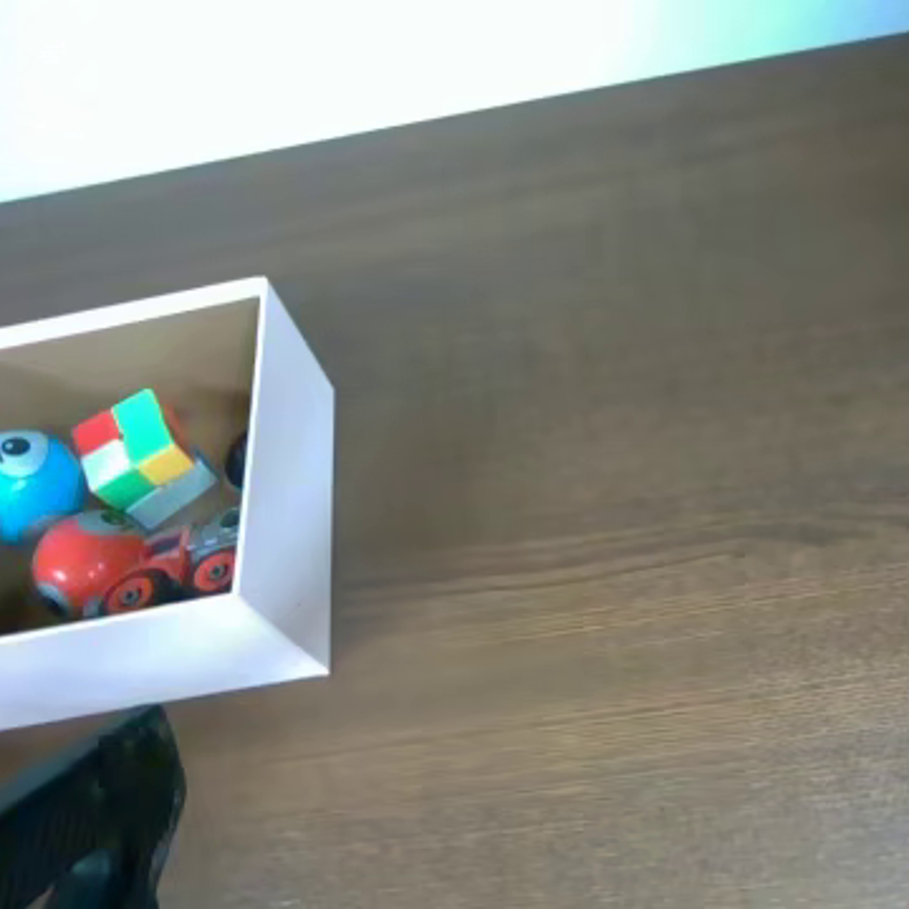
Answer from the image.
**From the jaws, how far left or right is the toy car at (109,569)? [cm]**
Left: 23.9 centimetres.

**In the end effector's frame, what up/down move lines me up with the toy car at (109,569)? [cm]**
Down: 15.5 centimetres.

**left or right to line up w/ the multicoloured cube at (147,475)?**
Left.

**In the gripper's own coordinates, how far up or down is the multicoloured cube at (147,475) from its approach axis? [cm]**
Down: 13.0 centimetres.

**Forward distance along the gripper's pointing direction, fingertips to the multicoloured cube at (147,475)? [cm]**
~33.4 centimetres.

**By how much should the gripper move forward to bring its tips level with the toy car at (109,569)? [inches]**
~10.9 inches.

